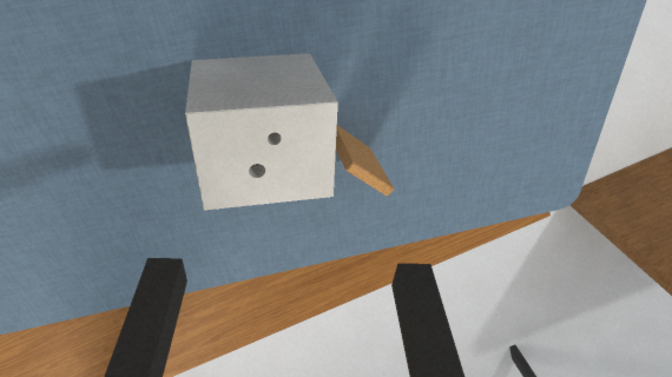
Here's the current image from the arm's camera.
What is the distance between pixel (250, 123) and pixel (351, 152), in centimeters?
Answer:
8.2
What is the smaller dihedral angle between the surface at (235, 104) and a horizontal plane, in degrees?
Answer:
89
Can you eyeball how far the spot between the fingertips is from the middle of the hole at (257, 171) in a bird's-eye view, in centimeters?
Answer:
1.1
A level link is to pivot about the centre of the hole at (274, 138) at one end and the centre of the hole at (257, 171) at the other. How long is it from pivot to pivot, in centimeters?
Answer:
2.0
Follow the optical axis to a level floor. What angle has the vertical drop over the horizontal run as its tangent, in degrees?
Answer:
53
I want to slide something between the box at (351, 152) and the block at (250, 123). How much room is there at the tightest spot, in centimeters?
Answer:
1.2
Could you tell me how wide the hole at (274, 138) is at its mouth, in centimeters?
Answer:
0.7
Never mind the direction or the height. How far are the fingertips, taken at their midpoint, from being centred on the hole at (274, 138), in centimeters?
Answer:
0.9
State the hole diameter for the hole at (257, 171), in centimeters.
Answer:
0.8
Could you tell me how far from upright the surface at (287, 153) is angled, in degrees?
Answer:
90
